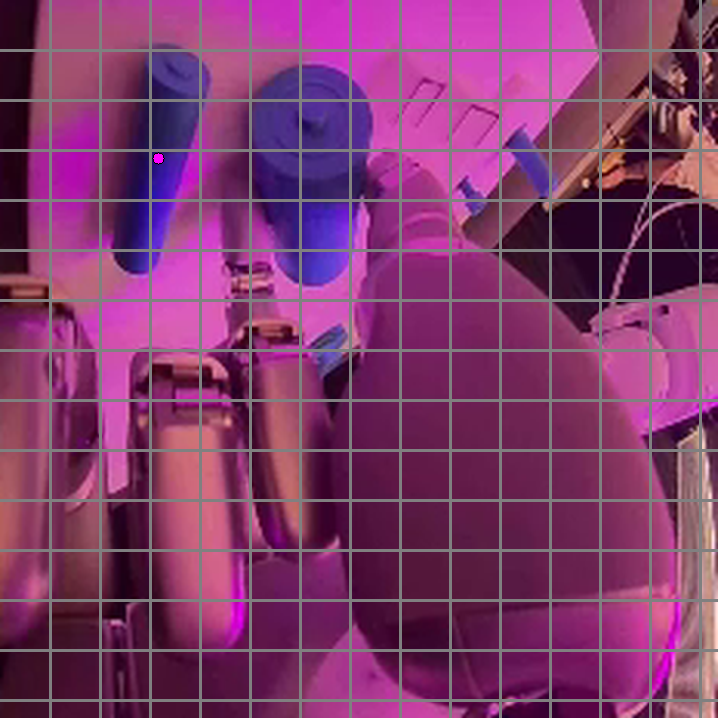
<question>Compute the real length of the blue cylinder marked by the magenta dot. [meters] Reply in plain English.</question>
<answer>The longest measurement of the blue cylinder marked by the magenta dot is around 0.049 m.</answer>
